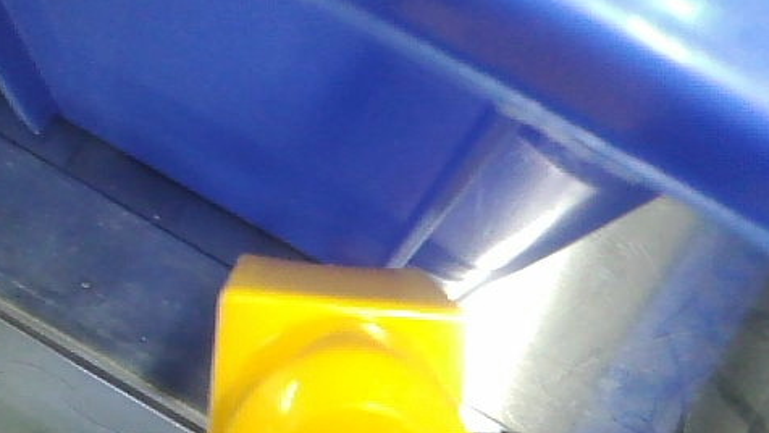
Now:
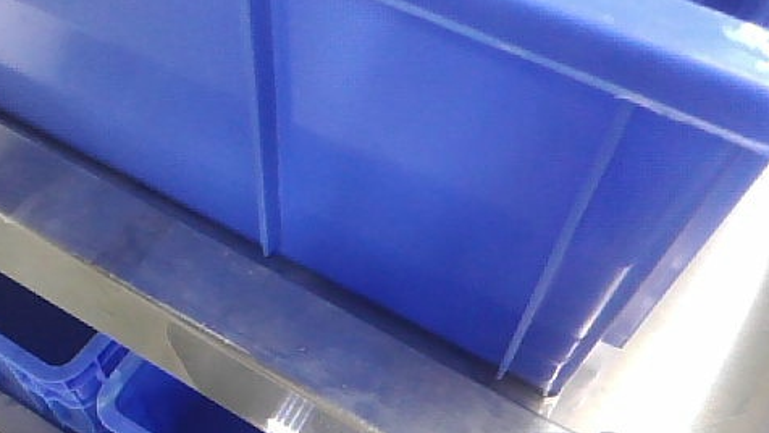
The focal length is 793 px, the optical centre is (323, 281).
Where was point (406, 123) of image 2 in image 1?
[162, 5]
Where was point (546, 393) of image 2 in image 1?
hidden
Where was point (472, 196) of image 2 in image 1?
[288, 125]
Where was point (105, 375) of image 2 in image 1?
out of view
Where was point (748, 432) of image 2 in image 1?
[667, 361]
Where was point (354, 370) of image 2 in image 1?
[158, 316]
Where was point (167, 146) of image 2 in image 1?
out of view
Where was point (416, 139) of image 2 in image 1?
[184, 31]
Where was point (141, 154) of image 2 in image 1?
out of view
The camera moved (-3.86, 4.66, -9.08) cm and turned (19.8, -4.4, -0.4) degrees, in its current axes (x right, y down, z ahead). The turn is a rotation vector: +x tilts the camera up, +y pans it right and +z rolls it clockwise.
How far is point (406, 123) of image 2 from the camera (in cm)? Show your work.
In image 1: (162, 5)
Lens distortion: small
Without the rotation = (162, 5) rotated by (-19.8, 4.4, 0.4) degrees = (233, 290)
Disparity in x = 233 - 406 = -173 px
Pixels from centre = 233 - 323 = -90 px
Depth = (focal length * move right - pixels from centre * move ahead) / disparity = (793 * (-3.86) - (-90) * (-9.08)) / (-173) = (-3060.98 - 817.2) / (-173) = -3878.18 / (-173) = 22.4 cm
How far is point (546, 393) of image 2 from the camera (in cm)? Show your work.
In image 1: hidden, so can't triangulate
Estimated depth ≈ 29.0 cm
